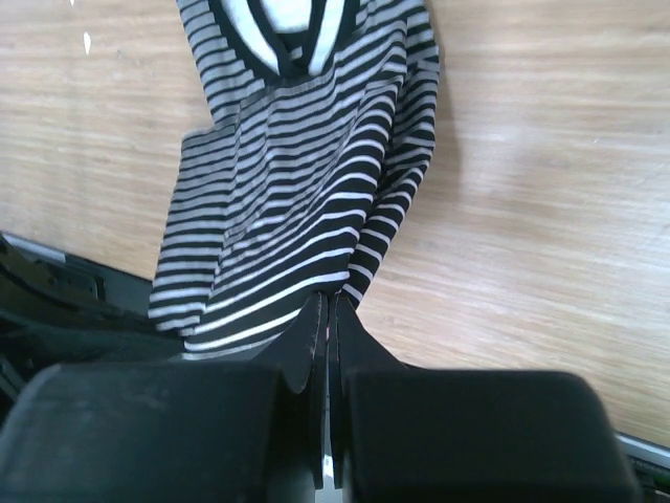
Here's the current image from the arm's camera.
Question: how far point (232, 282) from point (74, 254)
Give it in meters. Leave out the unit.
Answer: 0.354

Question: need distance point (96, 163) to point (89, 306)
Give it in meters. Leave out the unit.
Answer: 0.244

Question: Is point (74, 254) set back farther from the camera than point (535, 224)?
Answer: yep

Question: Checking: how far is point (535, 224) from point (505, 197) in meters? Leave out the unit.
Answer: 0.024

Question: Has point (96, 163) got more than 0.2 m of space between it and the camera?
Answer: yep

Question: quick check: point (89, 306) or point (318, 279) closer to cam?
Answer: point (318, 279)

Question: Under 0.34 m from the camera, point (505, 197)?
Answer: yep

